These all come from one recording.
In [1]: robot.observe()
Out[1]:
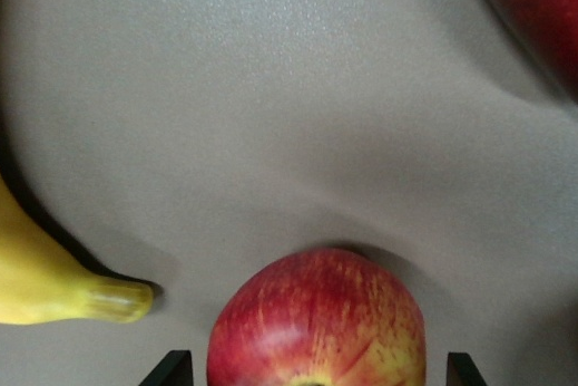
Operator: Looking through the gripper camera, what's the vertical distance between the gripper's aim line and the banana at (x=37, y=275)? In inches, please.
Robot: 1.5in up
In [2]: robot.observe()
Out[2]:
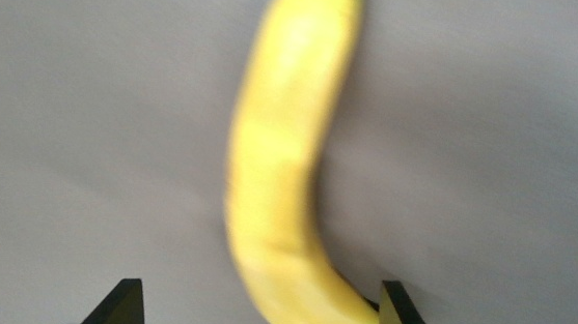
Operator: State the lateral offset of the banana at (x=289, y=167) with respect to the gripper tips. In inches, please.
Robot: 0.4in right
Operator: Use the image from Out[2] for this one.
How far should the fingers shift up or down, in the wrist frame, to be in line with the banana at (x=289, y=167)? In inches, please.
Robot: 2.2in up
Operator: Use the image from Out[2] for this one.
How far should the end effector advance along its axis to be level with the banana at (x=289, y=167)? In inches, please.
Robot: 0.3in
